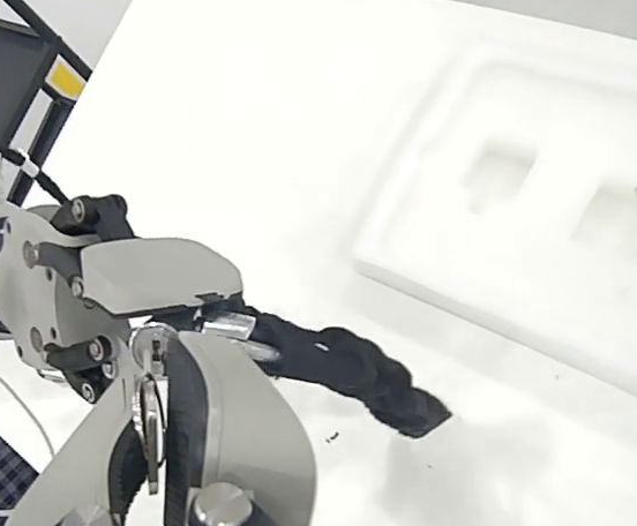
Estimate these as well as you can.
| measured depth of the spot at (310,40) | 612 millimetres |
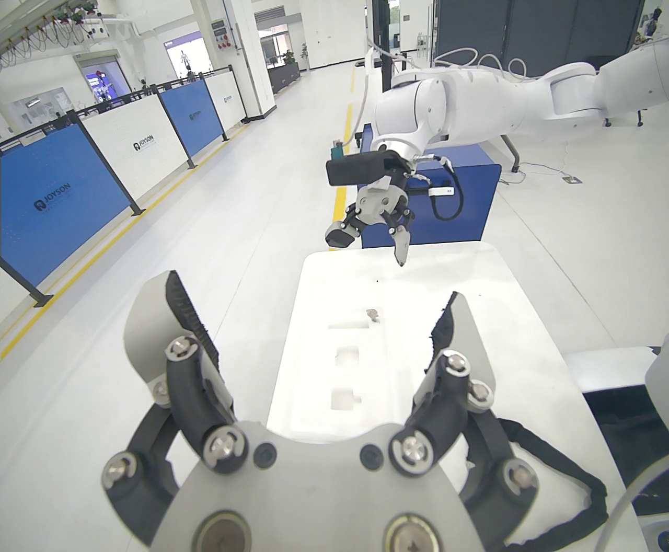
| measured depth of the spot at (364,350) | 546 millimetres |
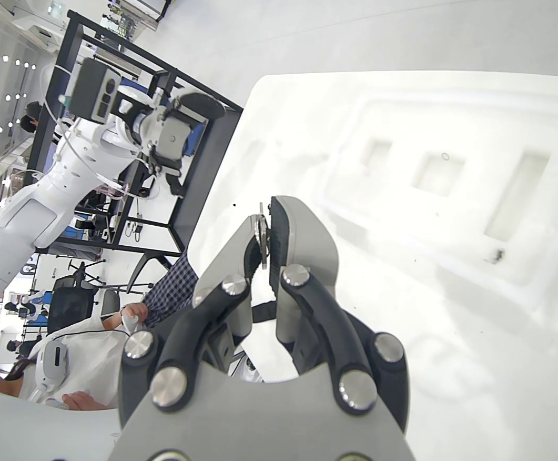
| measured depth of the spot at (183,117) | 322 millimetres |
